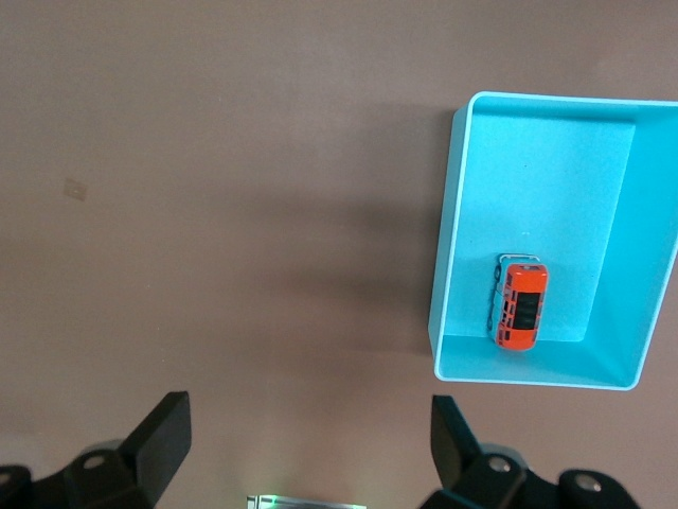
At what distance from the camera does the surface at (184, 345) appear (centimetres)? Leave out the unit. 59.0
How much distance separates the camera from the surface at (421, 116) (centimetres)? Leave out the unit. 49.5
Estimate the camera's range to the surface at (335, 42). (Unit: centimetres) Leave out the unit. 47.5
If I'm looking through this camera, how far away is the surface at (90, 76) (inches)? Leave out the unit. 19.4
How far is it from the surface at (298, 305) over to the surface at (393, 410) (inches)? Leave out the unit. 8.6
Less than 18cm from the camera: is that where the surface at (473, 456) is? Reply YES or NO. YES
